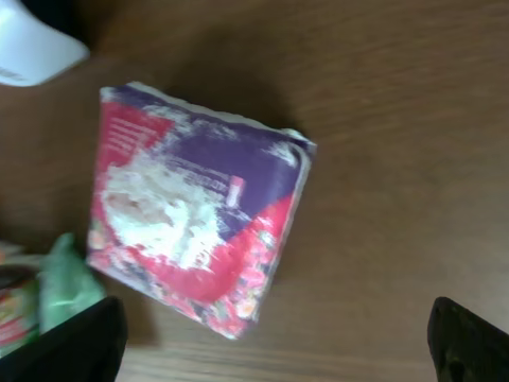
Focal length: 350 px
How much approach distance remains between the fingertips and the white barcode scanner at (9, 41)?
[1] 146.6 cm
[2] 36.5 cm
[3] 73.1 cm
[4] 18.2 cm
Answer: [4]
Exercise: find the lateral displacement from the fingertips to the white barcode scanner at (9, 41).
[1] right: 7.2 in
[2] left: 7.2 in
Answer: [2]
